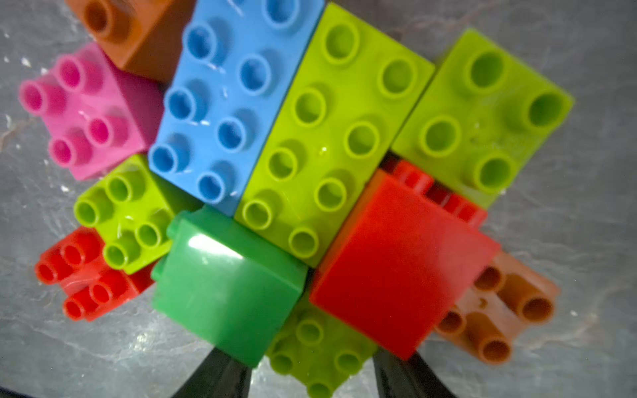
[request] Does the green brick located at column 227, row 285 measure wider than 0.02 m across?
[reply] yes
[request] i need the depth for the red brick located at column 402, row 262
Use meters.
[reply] It's roughly 0.056 m from the lens.
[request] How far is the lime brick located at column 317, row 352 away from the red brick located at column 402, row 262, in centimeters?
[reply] The distance is about 4.4 cm.
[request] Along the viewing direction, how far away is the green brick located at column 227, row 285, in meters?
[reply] Maybe 0.063 m.
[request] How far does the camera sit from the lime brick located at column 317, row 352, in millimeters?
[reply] It's about 75 mm away.
